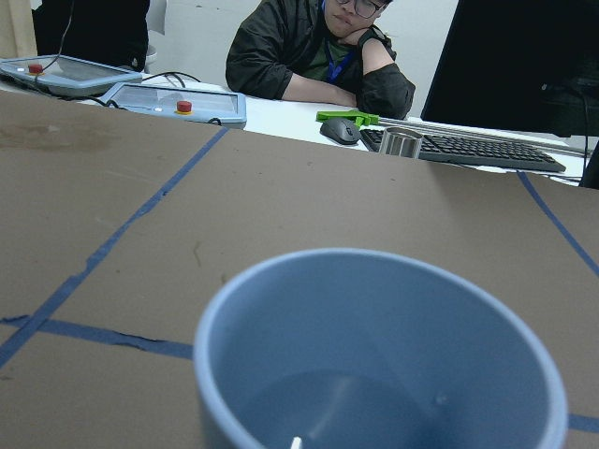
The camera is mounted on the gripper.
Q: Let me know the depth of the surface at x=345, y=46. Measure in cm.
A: 123.0 cm.
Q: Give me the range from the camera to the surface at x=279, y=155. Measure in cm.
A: 52.9 cm.
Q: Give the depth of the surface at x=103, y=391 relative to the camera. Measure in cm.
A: 21.0 cm.
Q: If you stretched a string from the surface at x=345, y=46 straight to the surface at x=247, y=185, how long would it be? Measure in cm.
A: 93.3 cm.
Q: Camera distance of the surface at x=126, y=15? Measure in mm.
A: 1534 mm.
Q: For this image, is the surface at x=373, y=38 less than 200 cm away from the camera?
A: Yes.
